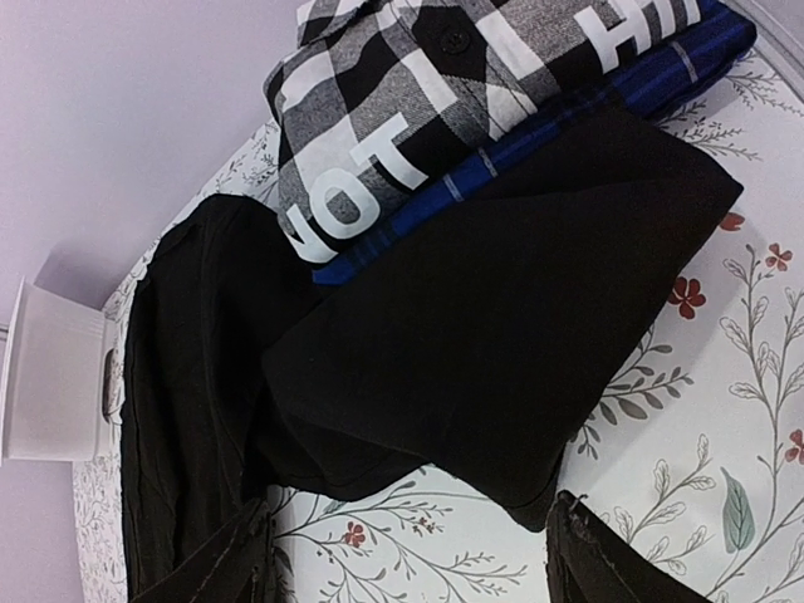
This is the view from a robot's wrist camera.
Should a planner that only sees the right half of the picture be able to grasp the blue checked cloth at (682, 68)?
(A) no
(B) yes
B
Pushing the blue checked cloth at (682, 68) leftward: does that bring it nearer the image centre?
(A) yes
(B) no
A
